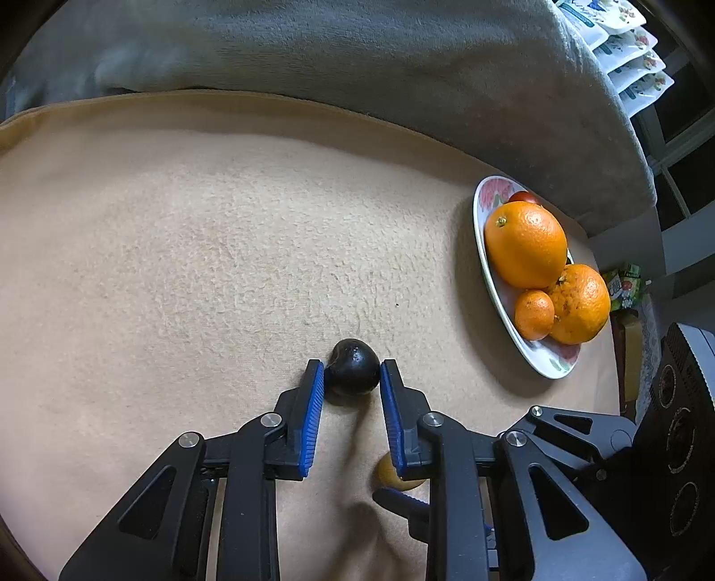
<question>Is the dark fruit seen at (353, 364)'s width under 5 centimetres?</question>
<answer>Yes</answer>
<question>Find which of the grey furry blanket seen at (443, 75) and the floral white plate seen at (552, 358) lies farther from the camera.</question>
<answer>Seen from the camera, of the grey furry blanket seen at (443, 75) and the floral white plate seen at (552, 358) the further one is the floral white plate.</answer>
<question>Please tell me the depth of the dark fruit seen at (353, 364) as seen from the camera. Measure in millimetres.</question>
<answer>The dark fruit seen at (353, 364) sits 117 millimetres from the camera.</answer>
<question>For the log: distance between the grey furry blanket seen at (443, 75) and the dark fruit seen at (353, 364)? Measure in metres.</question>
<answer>The 3D distance between the grey furry blanket seen at (443, 75) and the dark fruit seen at (353, 364) comes to 0.181 metres.</answer>
